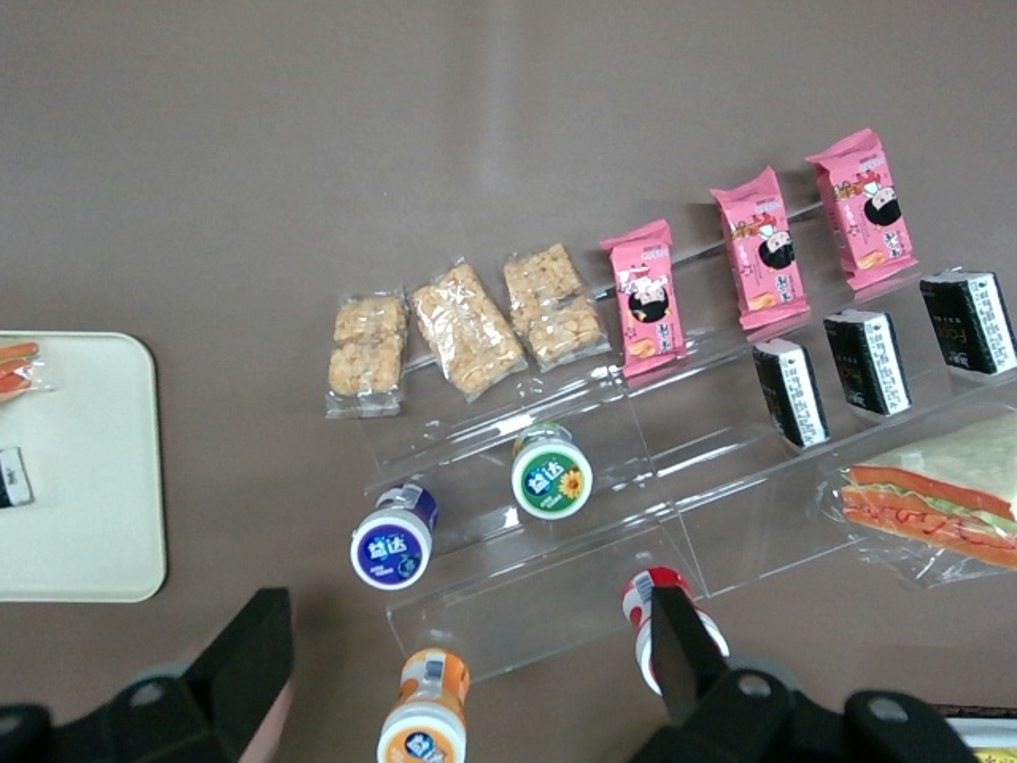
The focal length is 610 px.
viewer distance to the green gum - 16.7 in
the orange-lidded canister seen at (425, 725) depth from viewpoint - 14.8 in
the green gum grip opening - 2.2 in
estimated depth of the blue-lidded canister seen at (391, 546) - 16.8 in
